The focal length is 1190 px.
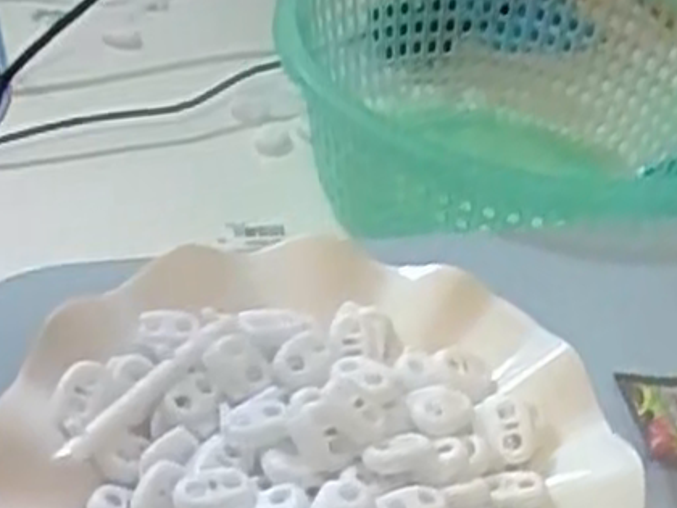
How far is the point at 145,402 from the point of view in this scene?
353 mm

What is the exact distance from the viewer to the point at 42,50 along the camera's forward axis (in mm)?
699

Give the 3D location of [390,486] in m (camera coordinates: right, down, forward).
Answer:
(0.015, 0.065, 0.332)

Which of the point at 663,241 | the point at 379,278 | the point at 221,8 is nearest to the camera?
the point at 379,278

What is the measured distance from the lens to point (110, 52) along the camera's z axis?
723 mm

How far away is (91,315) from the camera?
0.38m

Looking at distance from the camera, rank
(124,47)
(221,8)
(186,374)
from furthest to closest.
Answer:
(221,8) → (124,47) → (186,374)

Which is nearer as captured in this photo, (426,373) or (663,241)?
(426,373)

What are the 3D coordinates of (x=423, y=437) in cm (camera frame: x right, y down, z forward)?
(2.5, 5.4, 34.8)

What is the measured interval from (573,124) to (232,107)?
194mm

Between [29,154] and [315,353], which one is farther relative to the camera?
[29,154]

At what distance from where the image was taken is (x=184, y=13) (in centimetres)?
80.9

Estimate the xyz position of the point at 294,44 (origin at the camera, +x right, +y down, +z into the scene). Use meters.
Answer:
(-0.021, -0.101, 0.581)

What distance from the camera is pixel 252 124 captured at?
66.4cm

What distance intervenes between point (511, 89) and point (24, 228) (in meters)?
0.28

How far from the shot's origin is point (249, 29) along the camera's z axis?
33.99 inches

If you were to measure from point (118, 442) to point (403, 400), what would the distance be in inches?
3.33

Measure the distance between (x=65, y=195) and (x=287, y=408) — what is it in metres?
0.33

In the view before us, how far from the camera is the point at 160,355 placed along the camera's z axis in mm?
366

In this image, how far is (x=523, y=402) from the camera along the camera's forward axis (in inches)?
14.69

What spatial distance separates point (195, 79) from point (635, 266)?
12.14 inches

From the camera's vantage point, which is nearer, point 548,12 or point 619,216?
point 619,216

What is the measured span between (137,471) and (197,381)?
0.124ft
